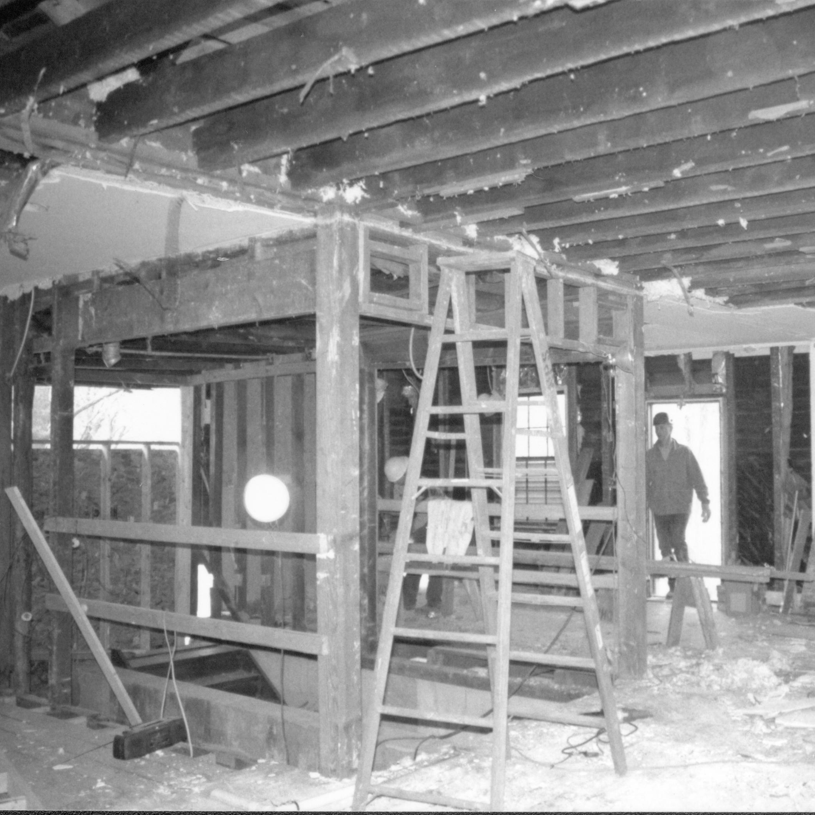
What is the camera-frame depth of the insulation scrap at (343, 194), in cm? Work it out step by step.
Edge pixels: (318, 193), (366, 193)
Actual size across the line of sight ≈ 21.5 cm
Size in pixels = 366 - 318 = 48 px
Focal length ≈ 910 px
Distance = focal length * actual size / size in pixels = 910 * 21.5 / 48 = 407.6 cm
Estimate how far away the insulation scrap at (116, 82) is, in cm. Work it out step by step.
Edge pixels: (88, 96), (140, 73)
Actual size across the line of sight ≈ 20.3 cm
Size in pixels = sqrt((140 - 88)^2 + (96 - 73)^2) = 57 px
Distance = focal length * actual size / size in pixels = 910 * 20.3 / 57 = 324.1 cm
